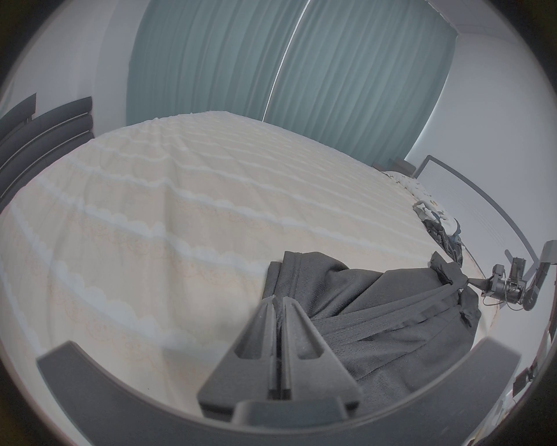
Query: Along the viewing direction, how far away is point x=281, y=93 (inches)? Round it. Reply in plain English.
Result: The distance from the camera to point x=281, y=93 is 45in.
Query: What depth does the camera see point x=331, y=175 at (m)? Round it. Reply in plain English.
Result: Point x=331, y=175 appears at a camera distance of 0.45m.
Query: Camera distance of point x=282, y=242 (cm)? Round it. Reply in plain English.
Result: Point x=282, y=242 sits 17cm from the camera.
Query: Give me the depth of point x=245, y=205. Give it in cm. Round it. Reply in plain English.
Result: Point x=245, y=205 sits 20cm from the camera.
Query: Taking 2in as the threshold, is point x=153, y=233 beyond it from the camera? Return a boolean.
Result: true
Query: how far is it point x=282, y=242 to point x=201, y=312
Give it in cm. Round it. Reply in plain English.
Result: The Euclidean distance from point x=282, y=242 to point x=201, y=312 measures 11cm.
